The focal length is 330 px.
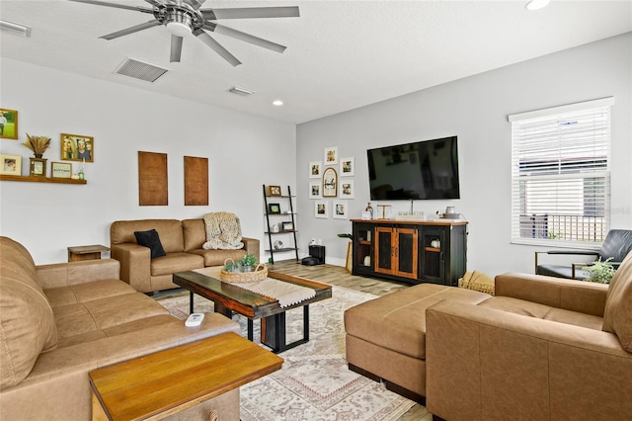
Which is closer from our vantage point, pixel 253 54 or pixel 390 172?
pixel 253 54

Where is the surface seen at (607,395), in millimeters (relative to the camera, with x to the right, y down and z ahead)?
(1020, 647, 1162)

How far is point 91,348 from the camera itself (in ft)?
4.34

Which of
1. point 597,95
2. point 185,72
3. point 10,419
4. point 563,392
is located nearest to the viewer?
point 10,419

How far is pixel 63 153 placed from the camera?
13.9 ft

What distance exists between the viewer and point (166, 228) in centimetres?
487

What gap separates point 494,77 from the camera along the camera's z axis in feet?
13.8

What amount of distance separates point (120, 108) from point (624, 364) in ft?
18.3

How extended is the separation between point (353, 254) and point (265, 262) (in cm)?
191

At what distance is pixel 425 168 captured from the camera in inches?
190

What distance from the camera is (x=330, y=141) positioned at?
630cm

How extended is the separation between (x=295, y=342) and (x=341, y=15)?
9.23 feet

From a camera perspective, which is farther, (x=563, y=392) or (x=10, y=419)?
(x=563, y=392)

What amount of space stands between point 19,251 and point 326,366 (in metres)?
2.18

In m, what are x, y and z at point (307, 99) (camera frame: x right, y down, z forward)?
(-0.13, -1.77, 5.31)

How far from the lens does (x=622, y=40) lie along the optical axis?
331cm

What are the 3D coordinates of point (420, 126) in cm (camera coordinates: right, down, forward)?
(155, -126, 495)

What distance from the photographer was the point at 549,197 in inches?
151

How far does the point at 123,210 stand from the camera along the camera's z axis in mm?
4738

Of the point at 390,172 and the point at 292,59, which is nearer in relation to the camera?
the point at 292,59

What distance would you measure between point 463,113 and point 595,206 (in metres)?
1.86

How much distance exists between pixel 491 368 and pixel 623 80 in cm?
359

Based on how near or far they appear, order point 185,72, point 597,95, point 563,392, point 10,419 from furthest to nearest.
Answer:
point 185,72
point 597,95
point 563,392
point 10,419
